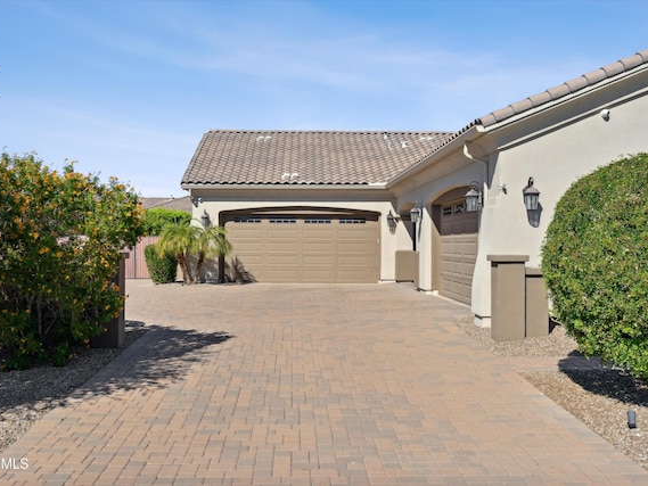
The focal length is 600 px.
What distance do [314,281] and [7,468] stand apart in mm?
16881

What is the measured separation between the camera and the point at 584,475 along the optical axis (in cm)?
462

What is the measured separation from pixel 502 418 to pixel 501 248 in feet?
18.1

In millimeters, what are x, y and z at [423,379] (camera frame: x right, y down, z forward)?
(1224, 1690, 7447)

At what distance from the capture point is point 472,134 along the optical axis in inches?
430

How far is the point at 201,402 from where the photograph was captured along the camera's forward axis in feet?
21.0

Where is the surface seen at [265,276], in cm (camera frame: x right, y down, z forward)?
(-207, 118, 2133)

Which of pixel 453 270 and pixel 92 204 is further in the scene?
pixel 453 270

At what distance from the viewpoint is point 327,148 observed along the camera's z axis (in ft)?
81.3

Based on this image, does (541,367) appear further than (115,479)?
Yes

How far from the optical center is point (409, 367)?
8113 mm

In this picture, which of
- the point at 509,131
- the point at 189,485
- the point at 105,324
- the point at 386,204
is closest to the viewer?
the point at 189,485

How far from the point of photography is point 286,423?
18.8ft

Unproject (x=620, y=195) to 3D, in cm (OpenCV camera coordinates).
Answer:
(305, -49, 624)

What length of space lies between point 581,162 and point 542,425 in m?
6.67

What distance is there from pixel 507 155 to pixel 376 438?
709 centimetres

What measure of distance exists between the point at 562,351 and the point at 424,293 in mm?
8313

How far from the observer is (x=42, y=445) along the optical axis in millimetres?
5073

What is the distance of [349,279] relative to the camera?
2145 cm

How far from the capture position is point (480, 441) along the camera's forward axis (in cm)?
532

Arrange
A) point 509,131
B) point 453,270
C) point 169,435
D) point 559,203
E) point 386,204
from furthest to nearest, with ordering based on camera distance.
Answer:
1. point 386,204
2. point 453,270
3. point 509,131
4. point 559,203
5. point 169,435

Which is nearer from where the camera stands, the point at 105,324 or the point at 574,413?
the point at 574,413

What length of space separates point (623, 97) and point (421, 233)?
737cm
